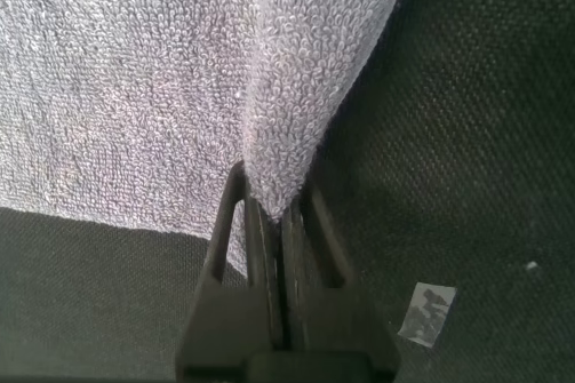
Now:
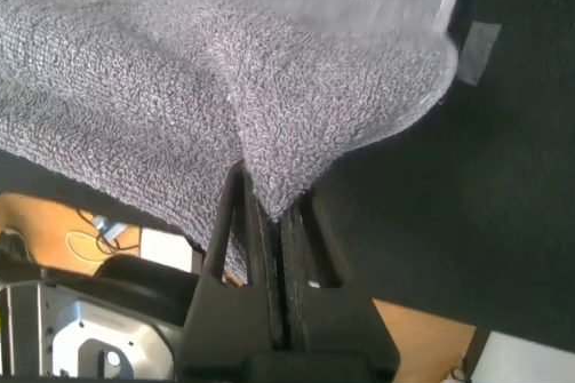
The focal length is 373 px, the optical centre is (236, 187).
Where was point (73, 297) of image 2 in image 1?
out of view
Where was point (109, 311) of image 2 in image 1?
out of view
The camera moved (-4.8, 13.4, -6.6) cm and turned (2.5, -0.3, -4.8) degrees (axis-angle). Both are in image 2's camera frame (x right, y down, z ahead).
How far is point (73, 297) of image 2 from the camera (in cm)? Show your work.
In image 1: out of view, so can't triangulate
Estimated depth ≈ 39.2 cm
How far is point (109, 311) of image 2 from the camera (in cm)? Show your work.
In image 1: out of view, so can't triangulate
Estimated depth ≈ 38.0 cm
